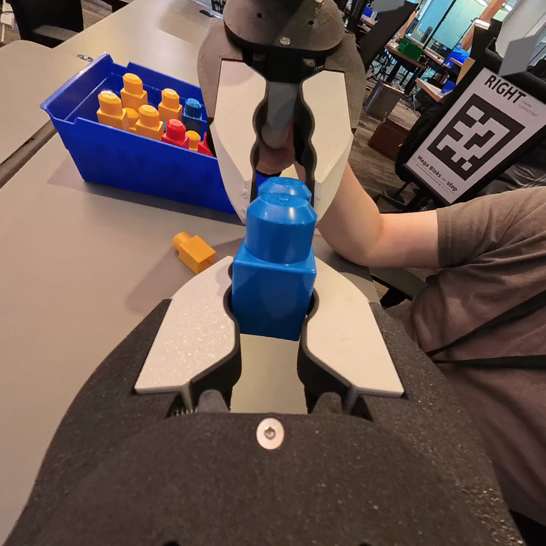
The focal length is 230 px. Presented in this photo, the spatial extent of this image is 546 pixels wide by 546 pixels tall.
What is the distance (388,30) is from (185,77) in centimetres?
181.8

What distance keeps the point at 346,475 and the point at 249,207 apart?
0.253 ft

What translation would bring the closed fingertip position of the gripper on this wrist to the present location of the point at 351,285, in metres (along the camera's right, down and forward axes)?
(0.036, 0.013, -0.041)

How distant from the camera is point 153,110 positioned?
33.4cm

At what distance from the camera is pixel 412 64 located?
334.1 cm

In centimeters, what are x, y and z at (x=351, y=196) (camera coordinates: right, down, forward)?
(12.1, -11.7, 35.0)

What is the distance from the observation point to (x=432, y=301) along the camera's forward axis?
40.7 centimetres

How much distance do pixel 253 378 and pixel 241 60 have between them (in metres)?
0.28

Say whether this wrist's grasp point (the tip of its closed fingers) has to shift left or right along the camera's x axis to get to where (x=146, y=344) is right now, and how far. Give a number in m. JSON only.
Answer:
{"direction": "left", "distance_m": 0.040}

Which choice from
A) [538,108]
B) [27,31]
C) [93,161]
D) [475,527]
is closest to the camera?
[475,527]

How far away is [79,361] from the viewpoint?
0.745ft

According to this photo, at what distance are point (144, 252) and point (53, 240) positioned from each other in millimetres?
100

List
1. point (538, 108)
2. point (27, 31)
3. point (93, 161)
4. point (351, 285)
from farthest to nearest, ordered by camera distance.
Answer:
point (27, 31)
point (538, 108)
point (93, 161)
point (351, 285)

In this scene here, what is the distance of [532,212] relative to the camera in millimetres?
308

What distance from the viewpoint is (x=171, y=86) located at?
41.3cm

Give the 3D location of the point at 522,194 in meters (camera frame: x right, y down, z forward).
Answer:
(0.353, -0.111, 0.323)

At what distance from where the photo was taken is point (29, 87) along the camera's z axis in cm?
42.0

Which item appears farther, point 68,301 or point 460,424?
point 68,301

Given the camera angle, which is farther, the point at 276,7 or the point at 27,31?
the point at 27,31

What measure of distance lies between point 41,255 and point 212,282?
297 millimetres

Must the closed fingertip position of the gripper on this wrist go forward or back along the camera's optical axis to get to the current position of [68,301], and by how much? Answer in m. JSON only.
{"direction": "forward", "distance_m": 0.108}

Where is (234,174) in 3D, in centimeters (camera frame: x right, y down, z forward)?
(-2.0, -5.1, 11.8)

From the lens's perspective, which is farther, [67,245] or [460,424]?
[67,245]

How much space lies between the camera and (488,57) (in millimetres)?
544

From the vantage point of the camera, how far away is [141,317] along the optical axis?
26.9 centimetres

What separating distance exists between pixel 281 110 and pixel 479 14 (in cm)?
741.2

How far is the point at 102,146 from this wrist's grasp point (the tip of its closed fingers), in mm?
312
